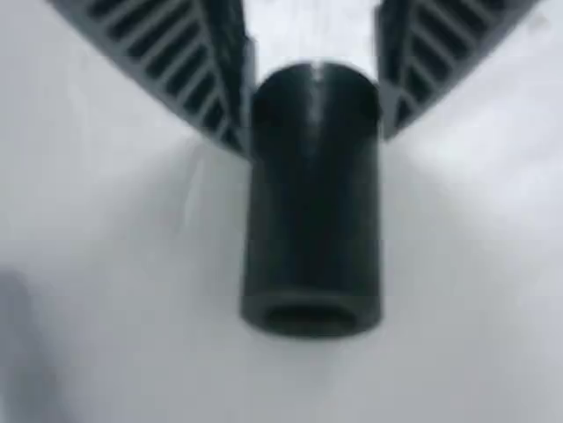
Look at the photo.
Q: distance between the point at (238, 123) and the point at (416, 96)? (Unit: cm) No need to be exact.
A straight line from the point at (238, 123) to the point at (416, 96) would be 5 centimetres long.
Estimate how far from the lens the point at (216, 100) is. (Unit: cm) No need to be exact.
Along the camera's viewing axis, the point at (216, 100) is 10 centimetres out.
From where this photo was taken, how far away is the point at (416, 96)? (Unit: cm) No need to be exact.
From the lens, the point at (416, 96) is about 9 centimetres away.
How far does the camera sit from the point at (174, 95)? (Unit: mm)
In this image, the depth of the point at (174, 95) is roughly 90 millimetres.
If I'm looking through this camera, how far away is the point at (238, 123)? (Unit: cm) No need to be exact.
The point at (238, 123) sits 11 centimetres from the camera.
